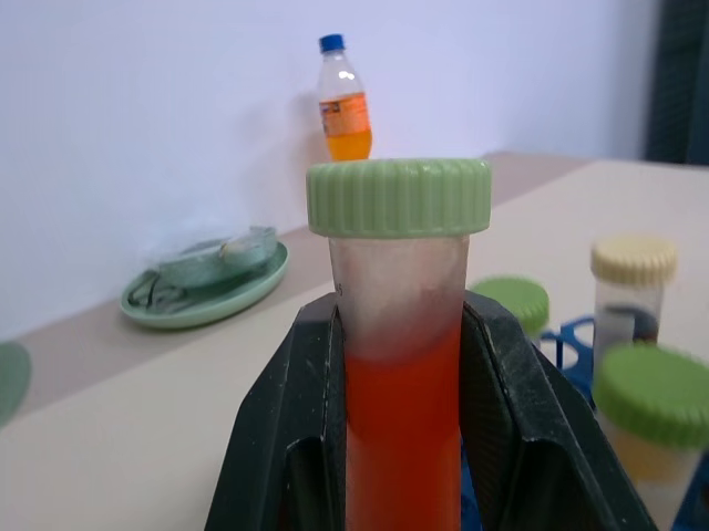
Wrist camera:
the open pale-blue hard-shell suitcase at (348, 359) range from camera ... No open pale-blue hard-shell suitcase visible.
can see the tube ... True.
